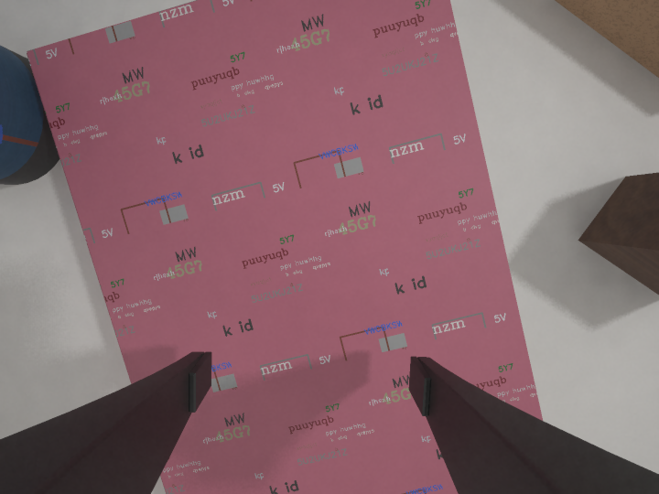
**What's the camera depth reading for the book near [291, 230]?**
about 0.142 m

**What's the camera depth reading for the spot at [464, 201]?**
about 0.139 m

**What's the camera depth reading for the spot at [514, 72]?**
about 0.158 m

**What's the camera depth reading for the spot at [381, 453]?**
about 0.149 m

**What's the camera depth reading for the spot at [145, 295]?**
about 0.147 m

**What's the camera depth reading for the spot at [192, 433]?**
about 0.151 m

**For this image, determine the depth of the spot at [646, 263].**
about 0.139 m

